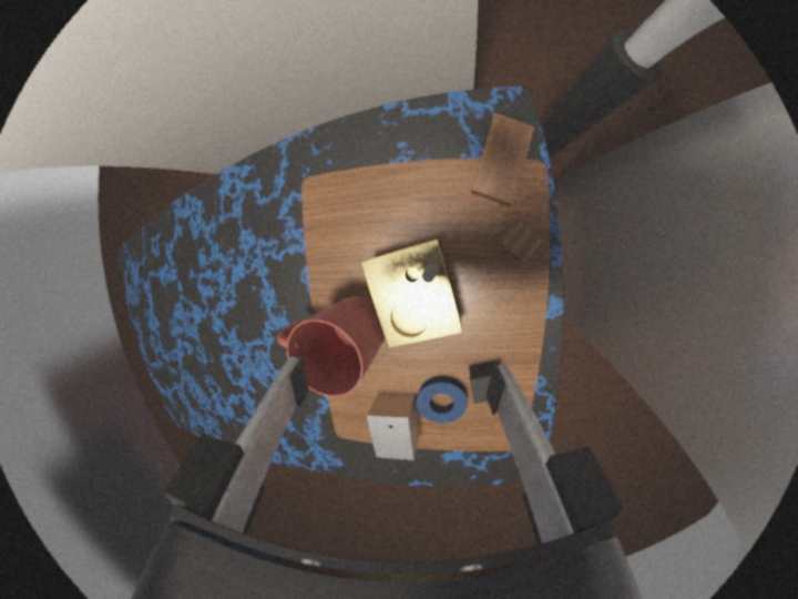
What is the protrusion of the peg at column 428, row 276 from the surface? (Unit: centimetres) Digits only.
4.6
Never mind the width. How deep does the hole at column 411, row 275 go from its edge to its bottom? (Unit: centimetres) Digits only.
1.7
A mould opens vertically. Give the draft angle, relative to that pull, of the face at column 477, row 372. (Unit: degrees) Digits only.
1
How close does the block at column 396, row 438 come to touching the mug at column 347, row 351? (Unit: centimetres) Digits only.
6.5
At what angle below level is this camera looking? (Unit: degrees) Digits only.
71
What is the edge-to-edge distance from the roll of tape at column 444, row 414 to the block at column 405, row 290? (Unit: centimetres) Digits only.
6.9
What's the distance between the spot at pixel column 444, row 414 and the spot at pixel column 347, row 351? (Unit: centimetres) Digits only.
15.3
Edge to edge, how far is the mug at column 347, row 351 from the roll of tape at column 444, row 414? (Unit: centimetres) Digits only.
7.5
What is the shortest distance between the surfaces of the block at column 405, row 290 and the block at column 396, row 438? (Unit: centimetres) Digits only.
9.0
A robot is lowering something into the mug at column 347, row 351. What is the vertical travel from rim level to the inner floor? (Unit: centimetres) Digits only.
10.2
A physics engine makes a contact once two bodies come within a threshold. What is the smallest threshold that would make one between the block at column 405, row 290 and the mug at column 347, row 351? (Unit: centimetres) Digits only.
0.6
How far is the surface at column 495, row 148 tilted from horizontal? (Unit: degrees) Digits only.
0
